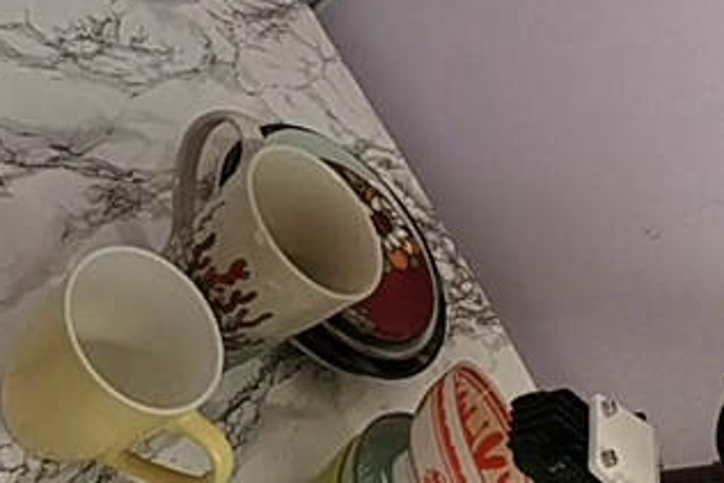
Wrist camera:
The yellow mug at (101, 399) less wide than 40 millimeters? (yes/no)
no
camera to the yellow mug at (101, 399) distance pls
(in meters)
approx. 0.301 meters
